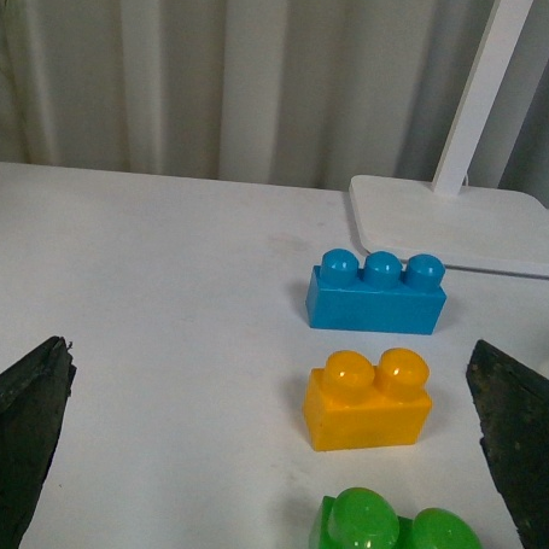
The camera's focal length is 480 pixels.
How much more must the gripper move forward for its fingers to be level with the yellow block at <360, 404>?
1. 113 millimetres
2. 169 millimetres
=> 1.
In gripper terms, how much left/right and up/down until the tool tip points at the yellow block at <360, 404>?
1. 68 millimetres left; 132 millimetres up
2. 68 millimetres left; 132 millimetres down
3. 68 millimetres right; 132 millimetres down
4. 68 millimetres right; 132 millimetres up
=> 3.
